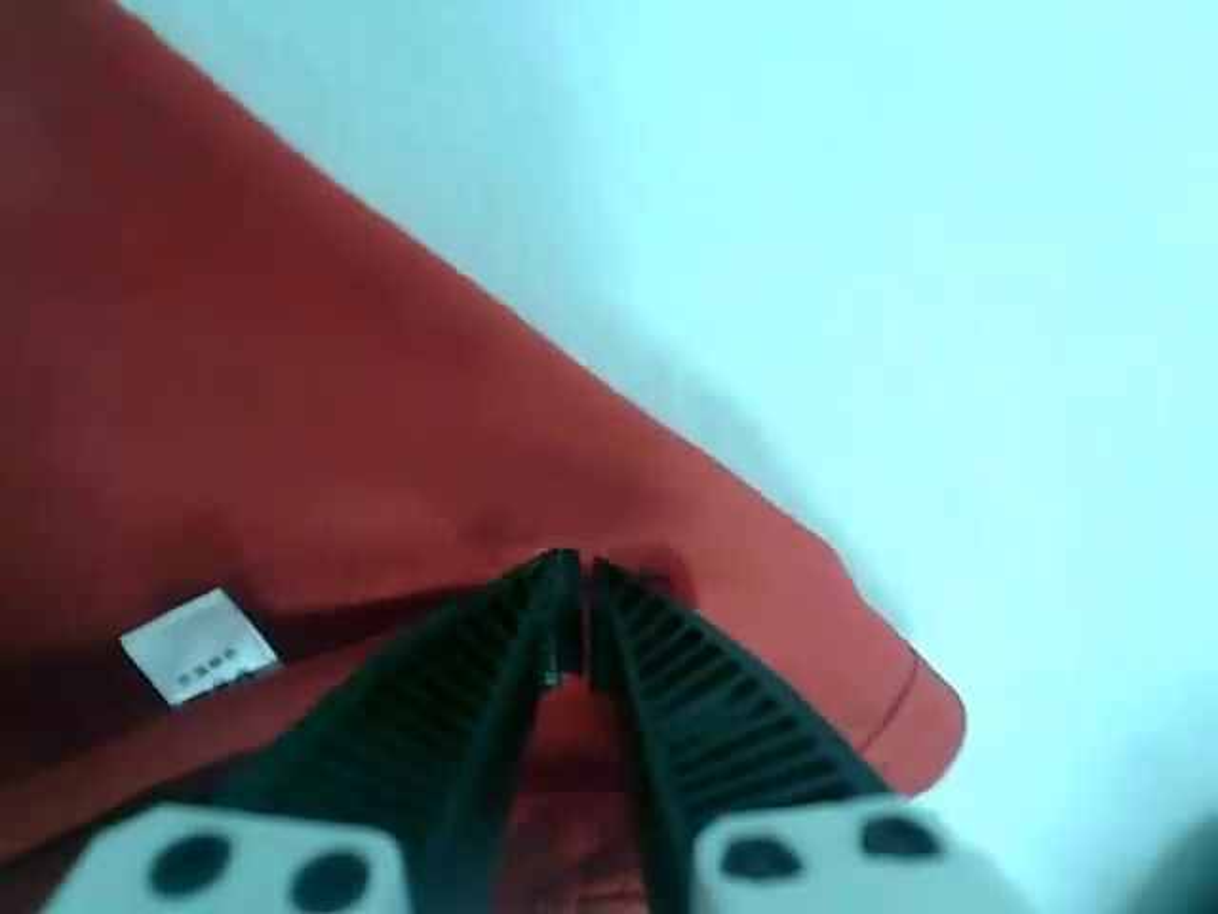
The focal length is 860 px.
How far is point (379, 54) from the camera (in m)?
0.13
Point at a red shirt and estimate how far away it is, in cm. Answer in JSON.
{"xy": [286, 381], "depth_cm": 13.1}
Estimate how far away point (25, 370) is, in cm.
12.4
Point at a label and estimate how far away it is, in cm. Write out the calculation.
Pixel: (196, 646)
Endpoints: (178, 608), (218, 688)
Size in pixels = √((218 − 178)² + (688 − 608)²) = 89 px
Physical size ≈ 1.4 cm
Distance from the camera = focal length × physical size / size in pixels = 860 × 1.4 / 89 = 13.5 cm
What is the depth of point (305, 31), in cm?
13.0
